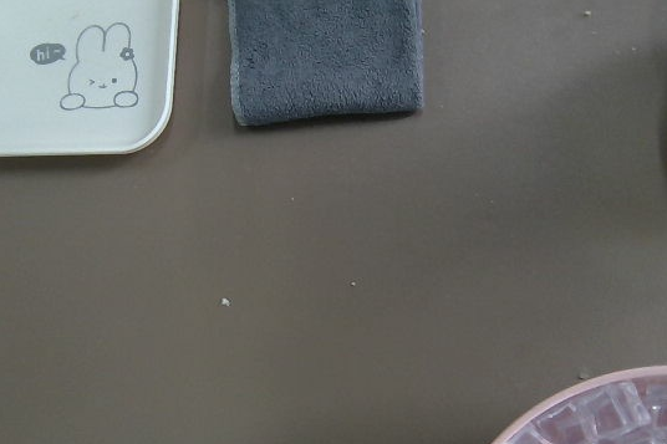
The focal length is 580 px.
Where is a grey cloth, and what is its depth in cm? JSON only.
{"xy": [326, 30], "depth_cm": 37.1}
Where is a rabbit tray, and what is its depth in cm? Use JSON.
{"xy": [55, 51], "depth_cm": 41.7}
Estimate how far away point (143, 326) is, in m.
0.378
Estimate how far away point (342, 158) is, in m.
0.369
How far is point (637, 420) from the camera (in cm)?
25.9
